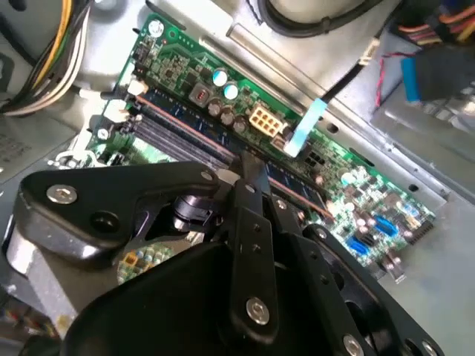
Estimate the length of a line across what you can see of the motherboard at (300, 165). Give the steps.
Real size: about 24.6 cm
Endpoints: (118, 83), (432, 225)
Size in the image = sqrt((432 - 118)^2 + (225 - 83)^2) = 345 px
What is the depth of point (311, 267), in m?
0.085
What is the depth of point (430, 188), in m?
0.226
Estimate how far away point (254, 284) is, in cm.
7.0
